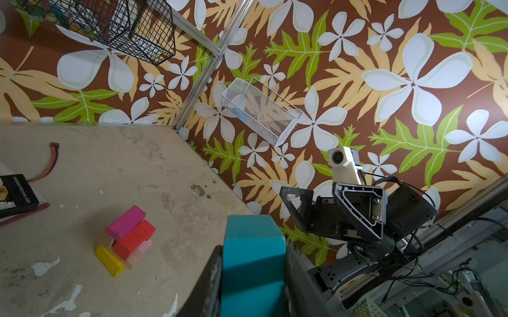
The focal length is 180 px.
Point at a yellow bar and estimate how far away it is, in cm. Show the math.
Pixel: (110, 259)
Endpoints: (97, 247), (121, 272)
Size in the image = √((121 − 97)² + (272 − 247)²) = 35 px
Real size ≈ 6.2 cm
Depth = focal length × real size ÷ size in the image = 180 × 6.2 ÷ 35 = 31.9 cm
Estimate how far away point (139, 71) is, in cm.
58.2
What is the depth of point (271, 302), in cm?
8.2
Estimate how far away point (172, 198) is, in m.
0.536
